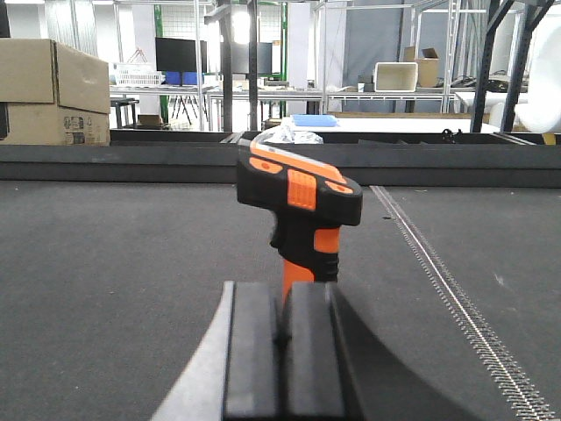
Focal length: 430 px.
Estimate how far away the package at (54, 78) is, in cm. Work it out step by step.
Real span ≈ 21.5 cm
Opposite edges: (54, 42), (54, 144)
Apparent span = 144 − 42 = 102 px
Depth = focal length × real span ÷ apparent span = 430 × 21.5 ÷ 102 = 90.6 cm
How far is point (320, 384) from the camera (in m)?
0.082
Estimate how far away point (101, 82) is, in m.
1.144
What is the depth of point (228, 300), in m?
0.106
